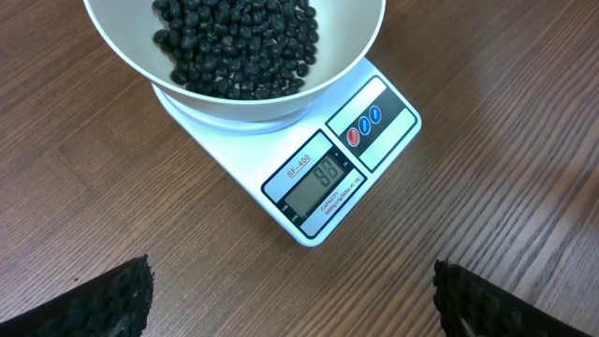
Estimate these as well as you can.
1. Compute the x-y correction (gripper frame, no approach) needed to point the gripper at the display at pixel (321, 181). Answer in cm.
right by 1.7 cm, down by 4.0 cm
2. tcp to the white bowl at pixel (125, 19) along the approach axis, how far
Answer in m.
0.137 m
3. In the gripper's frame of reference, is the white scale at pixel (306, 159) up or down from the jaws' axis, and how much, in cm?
down by 2.5 cm
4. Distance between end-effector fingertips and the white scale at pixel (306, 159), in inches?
5.8 in
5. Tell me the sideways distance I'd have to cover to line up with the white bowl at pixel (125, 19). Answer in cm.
left by 10.8 cm
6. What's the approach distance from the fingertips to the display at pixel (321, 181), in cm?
13.7 cm
